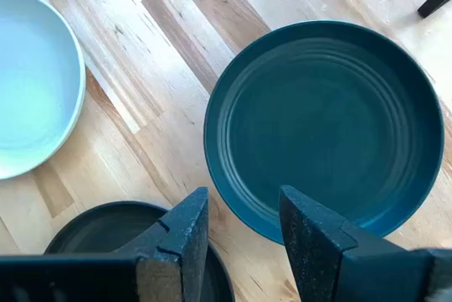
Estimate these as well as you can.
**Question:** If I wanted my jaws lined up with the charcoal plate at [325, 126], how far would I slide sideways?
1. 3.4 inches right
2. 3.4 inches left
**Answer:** 1. 3.4 inches right

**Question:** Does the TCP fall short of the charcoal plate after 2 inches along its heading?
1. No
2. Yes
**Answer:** 2. Yes

